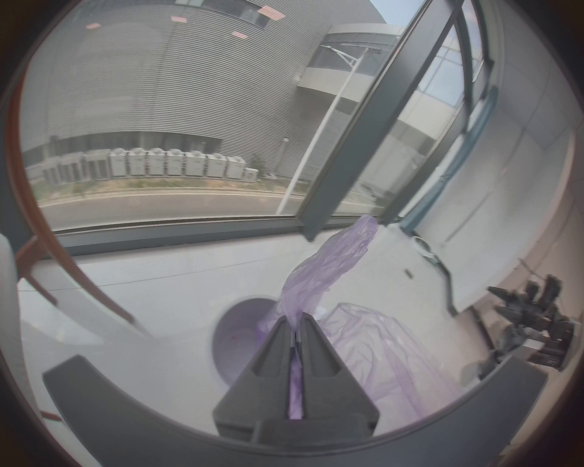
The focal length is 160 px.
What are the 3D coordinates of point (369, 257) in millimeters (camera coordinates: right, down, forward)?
(603, 181, 1146)

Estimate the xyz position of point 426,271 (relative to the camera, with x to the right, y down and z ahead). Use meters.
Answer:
(1.667, 0.454, 1.568)

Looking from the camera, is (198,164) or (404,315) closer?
(198,164)

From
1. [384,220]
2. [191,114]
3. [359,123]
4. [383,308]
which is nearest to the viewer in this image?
[191,114]

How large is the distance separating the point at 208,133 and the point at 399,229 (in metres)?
2.615

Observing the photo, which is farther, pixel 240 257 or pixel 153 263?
pixel 240 257

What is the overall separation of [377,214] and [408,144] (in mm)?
916

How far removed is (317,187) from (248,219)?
1.343 ft

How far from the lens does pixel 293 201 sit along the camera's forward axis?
2.877ft

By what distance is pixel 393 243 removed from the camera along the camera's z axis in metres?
1.624

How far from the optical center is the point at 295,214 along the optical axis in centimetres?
96.8

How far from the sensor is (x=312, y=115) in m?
0.528

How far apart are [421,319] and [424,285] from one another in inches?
21.79

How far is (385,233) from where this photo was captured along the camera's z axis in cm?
170.9

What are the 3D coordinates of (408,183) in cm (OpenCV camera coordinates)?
(136.3, -59.5, 154.3)

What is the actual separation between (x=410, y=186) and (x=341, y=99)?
1561 mm

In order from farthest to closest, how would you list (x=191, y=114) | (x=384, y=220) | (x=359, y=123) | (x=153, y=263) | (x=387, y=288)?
(x=384, y=220) → (x=387, y=288) → (x=359, y=123) → (x=153, y=263) → (x=191, y=114)

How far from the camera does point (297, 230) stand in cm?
95.6

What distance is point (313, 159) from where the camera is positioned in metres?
0.714

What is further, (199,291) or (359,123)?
(359,123)

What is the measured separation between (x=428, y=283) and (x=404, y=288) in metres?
0.678

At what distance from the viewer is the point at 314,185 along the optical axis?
2.767 feet

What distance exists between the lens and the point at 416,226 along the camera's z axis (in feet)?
6.898
